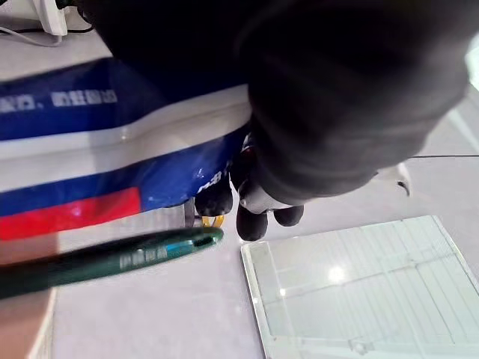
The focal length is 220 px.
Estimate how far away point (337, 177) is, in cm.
6.7
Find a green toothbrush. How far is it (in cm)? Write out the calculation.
Position in the image: (112, 259)
Edges: (107, 242), (114, 274)
Size in pixels = √((114 - 107)² + (274 - 242)²) = 33 px
True size ≈ 1.4 cm
Distance from the camera = focal length × true size / size in pixels = 220 × 1.4 / 33 = 9.3 cm
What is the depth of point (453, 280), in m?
0.486
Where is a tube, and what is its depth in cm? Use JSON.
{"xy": [96, 150], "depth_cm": 6.8}
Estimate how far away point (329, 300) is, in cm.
40.1
